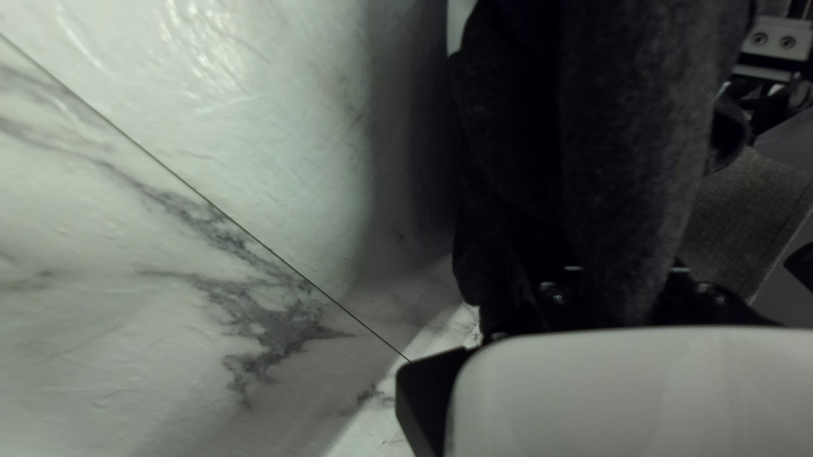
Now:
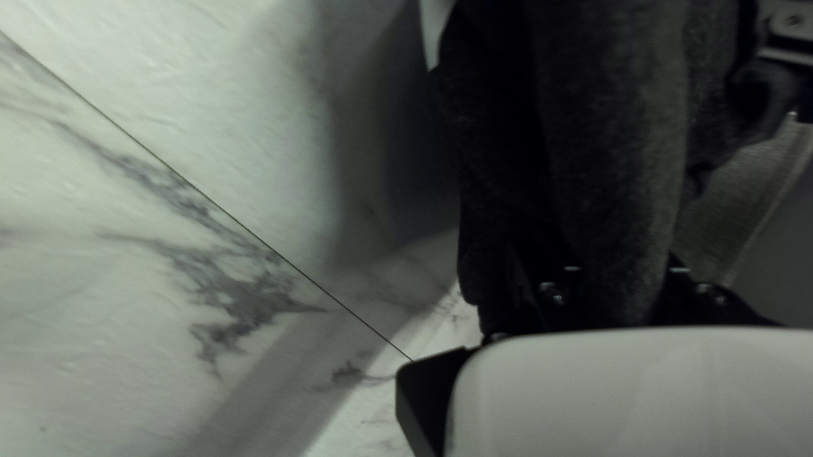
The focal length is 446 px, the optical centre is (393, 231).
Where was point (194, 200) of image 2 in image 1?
[232, 233]
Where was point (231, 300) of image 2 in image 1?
[264, 330]
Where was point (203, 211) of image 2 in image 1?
[240, 243]
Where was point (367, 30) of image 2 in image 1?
[404, 56]
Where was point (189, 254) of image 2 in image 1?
[224, 287]
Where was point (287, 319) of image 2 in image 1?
[316, 346]
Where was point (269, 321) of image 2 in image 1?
[299, 349]
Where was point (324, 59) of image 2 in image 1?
[362, 87]
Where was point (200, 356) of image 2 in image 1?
[231, 386]
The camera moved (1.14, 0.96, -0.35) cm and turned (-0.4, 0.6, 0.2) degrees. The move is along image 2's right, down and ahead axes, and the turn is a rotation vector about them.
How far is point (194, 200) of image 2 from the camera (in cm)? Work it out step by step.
In image 1: (232, 233)
Lens distortion: small
With the camera's turn undone = (232, 233) rotated by (0.4, -0.6, -0.2) degrees = (227, 230)
Parallax in x = 227 - 194 = 33 px
Pixels from centre = 227 - 393 = -166 px
Depth = (focal length * move right - pixels from centre * move ahead) / parallax = (446 * 1.14 - (-166) * (-0.35)) / 33 = (508.44 - 58.1) / 33 = 450.34 / 33 = 13.6 cm
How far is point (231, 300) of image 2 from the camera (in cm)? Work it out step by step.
In image 1: (264, 330)
Lens distortion: small
With the camera's turn undone = (264, 330) rotated by (0.4, -0.6, -0.2) degrees = (259, 327)
Parallax in x = 259 - 231 = 28 px
Pixels from centre = 259 - 393 = -134 px
Depth = (focal length * move right - pixels from centre * move ahead) / parallax = (446 * 1.14 - (-134) * (-0.35)) / 28 = (508.44 - 46.9) / 28 = 461.54 / 28 = 16.5 cm
